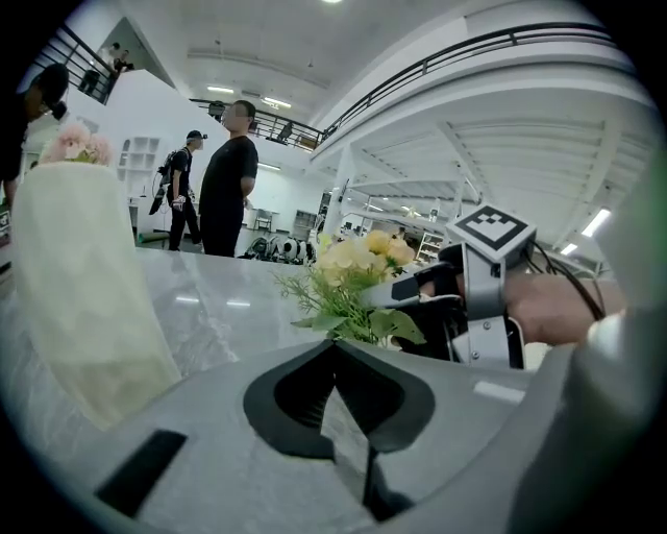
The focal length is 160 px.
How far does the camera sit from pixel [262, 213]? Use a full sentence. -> In this image, the depth of pixel [262, 213] is roughly 471 centimetres.
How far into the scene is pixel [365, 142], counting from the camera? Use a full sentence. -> Relative to the camera, pixel [365, 142] sits at a depth of 229 centimetres.
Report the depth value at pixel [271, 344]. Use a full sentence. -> Seen from the camera, pixel [271, 344] lies at a depth of 22 centimetres.
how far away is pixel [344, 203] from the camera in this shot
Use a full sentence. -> Pixel [344, 203] is at a depth of 271 centimetres.
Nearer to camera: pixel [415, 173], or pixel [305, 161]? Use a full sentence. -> Between pixel [415, 173] and pixel [305, 161], the one closer to the camera is pixel [415, 173].
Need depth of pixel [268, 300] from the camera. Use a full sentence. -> Pixel [268, 300] sits 33 centimetres from the camera.
